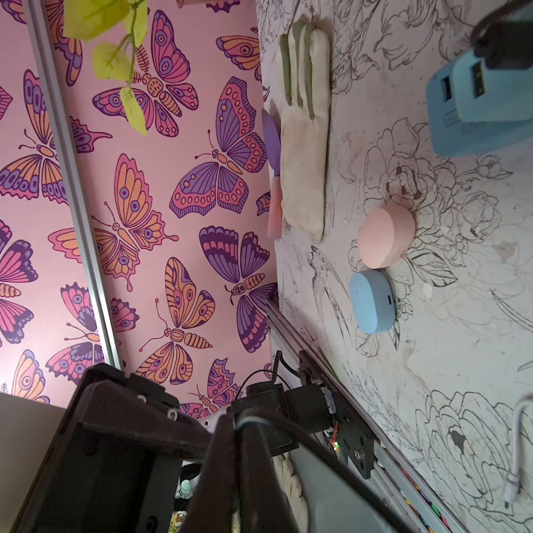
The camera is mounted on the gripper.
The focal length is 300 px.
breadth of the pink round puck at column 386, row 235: 43 millimeters
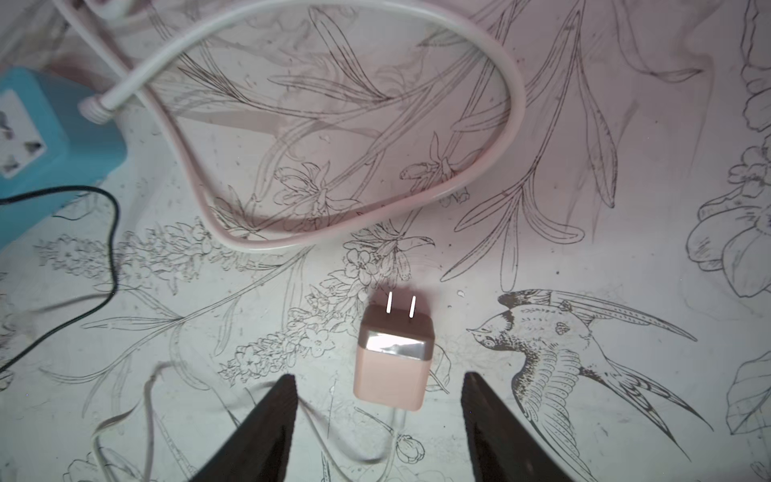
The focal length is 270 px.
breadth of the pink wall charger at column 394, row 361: 41 millimeters
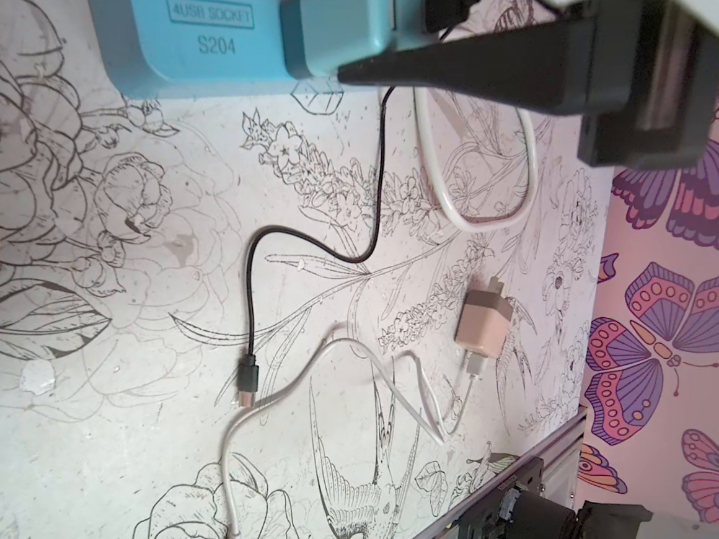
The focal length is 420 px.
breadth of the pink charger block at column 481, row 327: 40 millimeters
